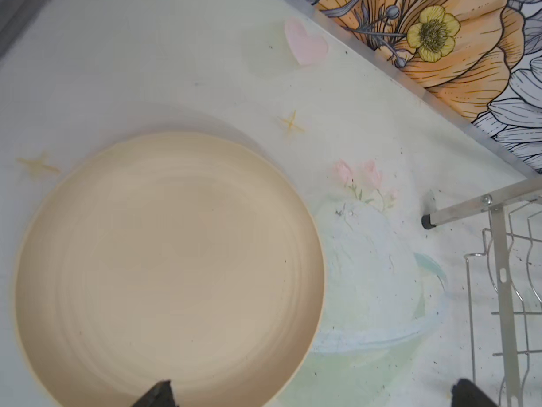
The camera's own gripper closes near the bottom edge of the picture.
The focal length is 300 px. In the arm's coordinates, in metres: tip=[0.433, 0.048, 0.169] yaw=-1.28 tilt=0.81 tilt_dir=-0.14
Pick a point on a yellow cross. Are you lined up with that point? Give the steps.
Yellow cross: at (288, 121)
Going straight down, the gripper lands at: (232, 348)
Error right in the image ≈ 0.042 m
Error up in the image ≈ 0.194 m
Image right, in the arm's axes = (cos(yaw), sin(yaw)) = (cos(-1.28), sin(-1.28)) = (0.287, -0.958)
Image up, in the arm's axes = (-sin(yaw), cos(yaw)) = (0.958, 0.287)
Move = error right * image right + error up * image up = 0.042 * (0.287, -0.958) + 0.194 * (0.958, 0.287) = (0.198, 0.015) m
New position = tip + move = (0.433, 0.048) + (0.198, 0.015) = (0.631, 0.063) m
Length of the move = sqrt(0.198^2 + 0.015^2) = 0.199 m
Lined up (within 0.02 m)? 0.199 >= 0.02, so no
